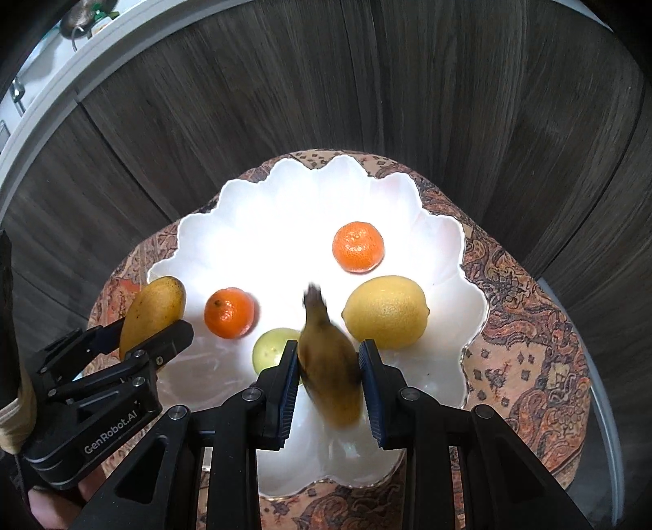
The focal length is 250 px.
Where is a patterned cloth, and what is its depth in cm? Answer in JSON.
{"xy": [526, 363], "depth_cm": 16.6}
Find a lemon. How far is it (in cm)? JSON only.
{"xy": [388, 310], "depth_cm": 16.0}
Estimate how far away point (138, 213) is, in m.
0.338
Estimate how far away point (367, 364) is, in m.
0.101
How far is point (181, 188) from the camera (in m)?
0.353
